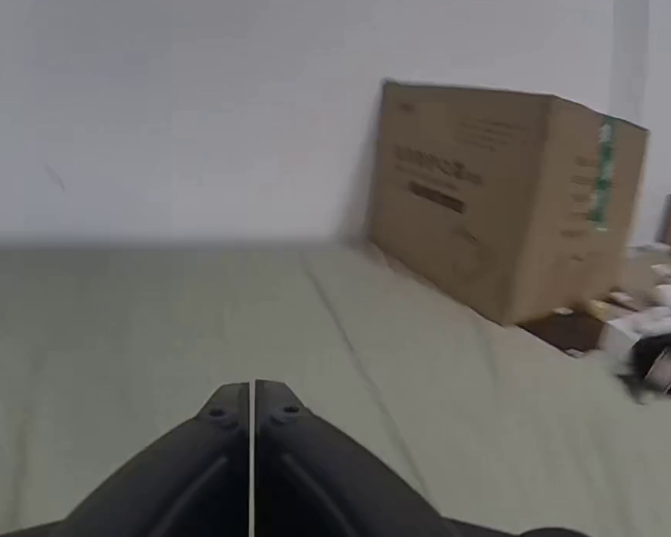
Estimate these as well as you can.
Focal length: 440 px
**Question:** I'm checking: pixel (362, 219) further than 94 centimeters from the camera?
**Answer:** yes

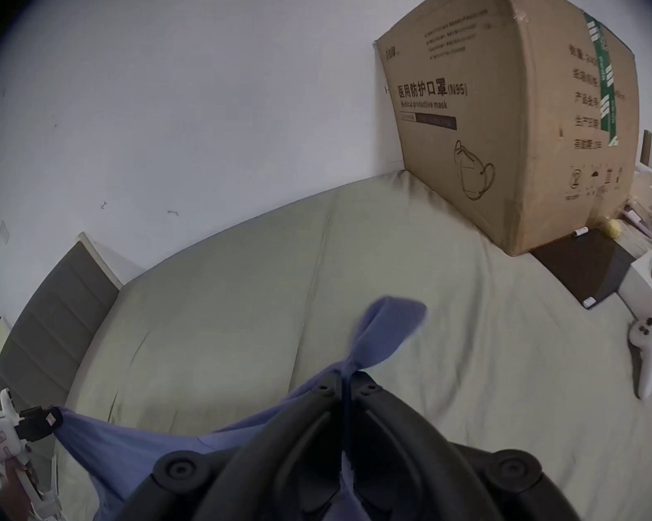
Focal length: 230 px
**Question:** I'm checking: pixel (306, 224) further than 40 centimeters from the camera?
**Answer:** yes

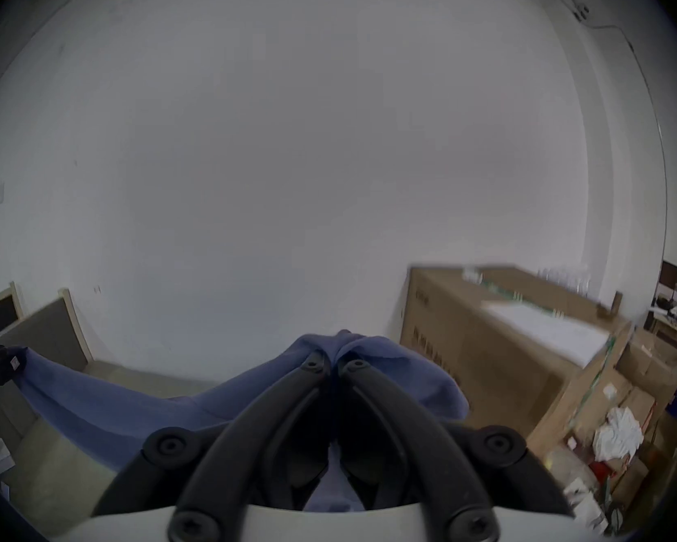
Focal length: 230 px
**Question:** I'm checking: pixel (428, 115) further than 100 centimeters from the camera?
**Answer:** no

